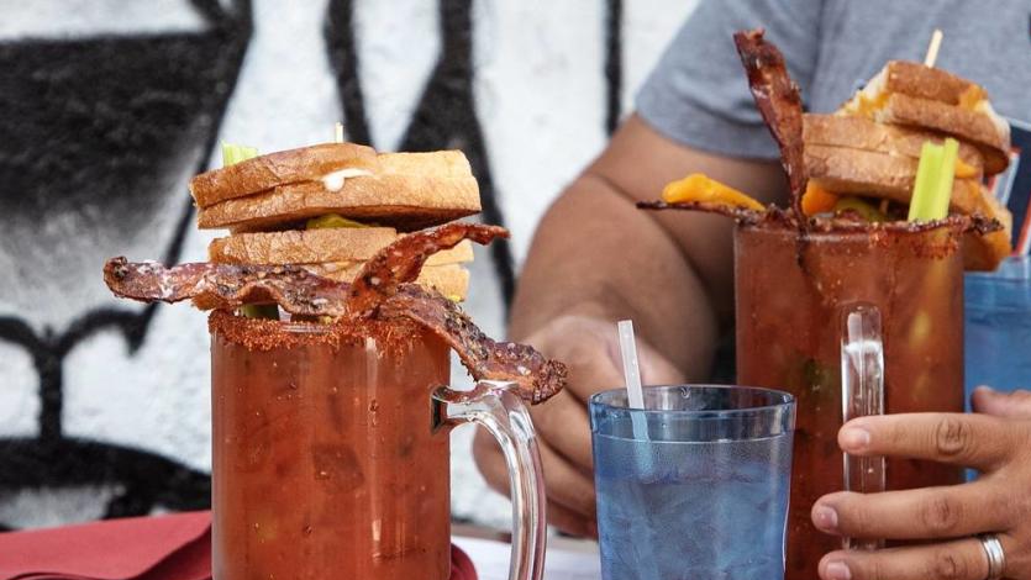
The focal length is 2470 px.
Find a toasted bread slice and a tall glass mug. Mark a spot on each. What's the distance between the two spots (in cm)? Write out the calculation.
Toasted bread slice: pixel (361, 196), depth ~ 102.7 cm
Tall glass mug: pixel (347, 553), depth ~ 102.2 cm
Offset across the image ~ 14.8 cm
Depth offset = 102.7 - 102.2 = 0.5 cm
Straight-line distance = sqrt(offset across the image**2 + depth offset**2) = sqrt(14.8**2 + 0.5**2) = 14.8 cm
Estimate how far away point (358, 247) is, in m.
1.037
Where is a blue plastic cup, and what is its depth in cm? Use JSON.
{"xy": [693, 579], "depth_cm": 104.1}
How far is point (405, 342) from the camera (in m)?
1.027
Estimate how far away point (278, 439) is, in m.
1.020
